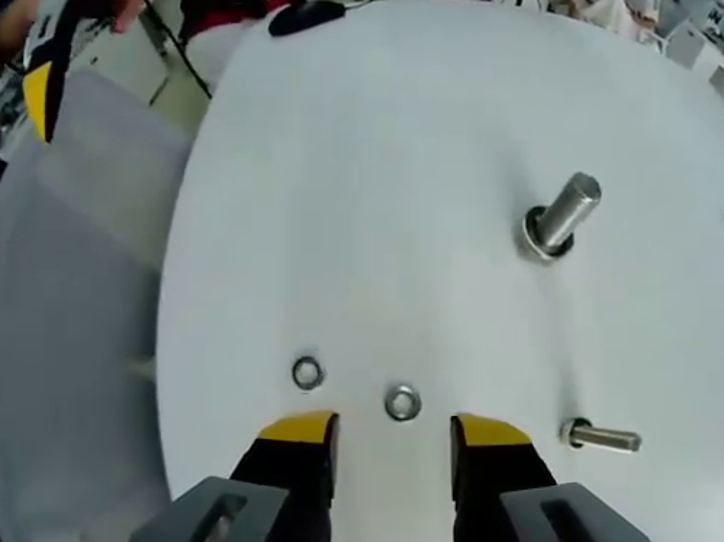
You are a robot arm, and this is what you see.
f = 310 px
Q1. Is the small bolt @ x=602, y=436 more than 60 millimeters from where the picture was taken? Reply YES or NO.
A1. YES

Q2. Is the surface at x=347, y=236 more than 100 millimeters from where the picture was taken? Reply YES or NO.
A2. YES

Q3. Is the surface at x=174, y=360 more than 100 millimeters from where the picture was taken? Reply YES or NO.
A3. YES

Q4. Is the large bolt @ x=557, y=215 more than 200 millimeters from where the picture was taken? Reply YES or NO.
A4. NO

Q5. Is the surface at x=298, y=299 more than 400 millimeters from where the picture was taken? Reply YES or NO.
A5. NO

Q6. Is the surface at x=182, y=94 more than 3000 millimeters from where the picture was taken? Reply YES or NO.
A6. NO

